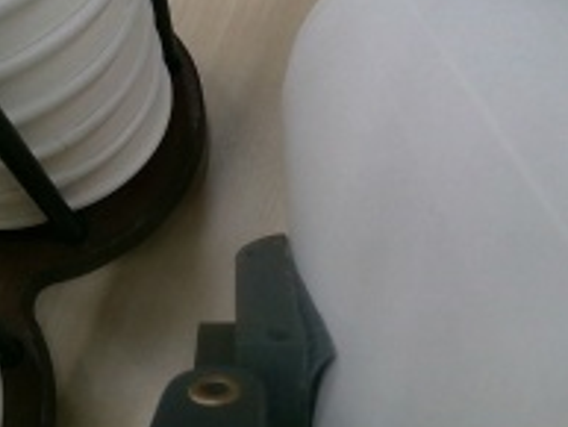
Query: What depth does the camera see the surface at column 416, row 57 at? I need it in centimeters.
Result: Approximately 8.9cm.
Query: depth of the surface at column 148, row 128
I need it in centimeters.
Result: Approximately 17.6cm.
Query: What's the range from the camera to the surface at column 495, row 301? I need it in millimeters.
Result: Approximately 65mm.
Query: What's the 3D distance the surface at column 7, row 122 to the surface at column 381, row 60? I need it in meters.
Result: Approximately 0.079m.
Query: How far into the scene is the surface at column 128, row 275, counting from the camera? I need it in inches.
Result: Approximately 7.3in.
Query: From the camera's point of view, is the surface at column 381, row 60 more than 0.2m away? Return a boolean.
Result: False
